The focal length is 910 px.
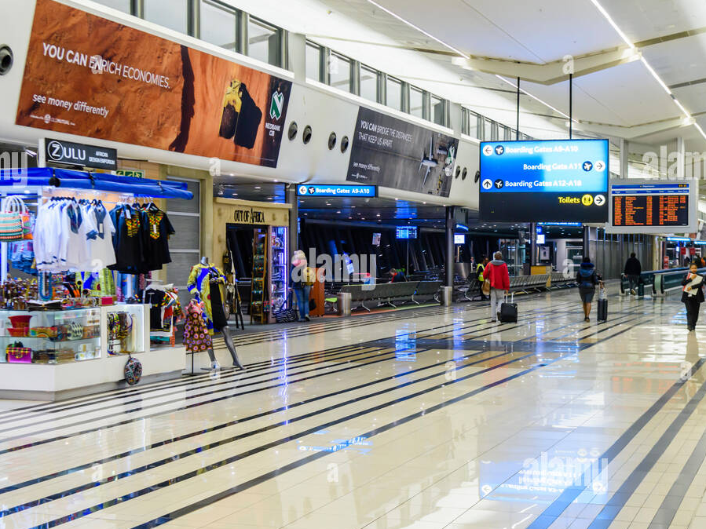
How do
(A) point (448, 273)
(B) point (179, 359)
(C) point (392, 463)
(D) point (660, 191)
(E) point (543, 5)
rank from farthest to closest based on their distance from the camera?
(A) point (448, 273), (D) point (660, 191), (E) point (543, 5), (B) point (179, 359), (C) point (392, 463)

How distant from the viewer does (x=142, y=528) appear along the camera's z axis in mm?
4915

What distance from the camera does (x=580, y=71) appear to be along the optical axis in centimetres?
1920

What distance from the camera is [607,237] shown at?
4952cm

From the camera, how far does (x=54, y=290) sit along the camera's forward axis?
10.2m

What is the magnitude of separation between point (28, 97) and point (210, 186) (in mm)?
5730

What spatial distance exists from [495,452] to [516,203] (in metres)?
10.0

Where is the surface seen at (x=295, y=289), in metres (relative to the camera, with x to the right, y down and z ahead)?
(-1.28, 0.55, 20.19)

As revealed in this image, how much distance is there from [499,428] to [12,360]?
205 inches

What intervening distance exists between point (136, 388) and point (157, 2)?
23.0ft

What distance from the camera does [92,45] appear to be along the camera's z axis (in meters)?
12.6

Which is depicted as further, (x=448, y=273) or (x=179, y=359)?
(x=448, y=273)

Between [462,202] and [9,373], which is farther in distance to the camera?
[462,202]

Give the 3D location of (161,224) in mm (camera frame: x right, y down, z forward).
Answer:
(-2462, -518, 11642)

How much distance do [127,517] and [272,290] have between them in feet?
48.1

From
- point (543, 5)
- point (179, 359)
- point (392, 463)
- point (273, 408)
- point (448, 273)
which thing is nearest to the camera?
point (392, 463)

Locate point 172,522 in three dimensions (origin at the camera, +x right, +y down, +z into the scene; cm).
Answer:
(-102, 146, 505)

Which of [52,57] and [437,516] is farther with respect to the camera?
[52,57]

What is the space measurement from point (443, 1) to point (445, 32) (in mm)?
2112

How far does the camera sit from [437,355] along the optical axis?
13583 mm

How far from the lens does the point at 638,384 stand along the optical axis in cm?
1037

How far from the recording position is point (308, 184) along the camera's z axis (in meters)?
20.5

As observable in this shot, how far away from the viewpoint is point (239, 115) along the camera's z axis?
16.6m
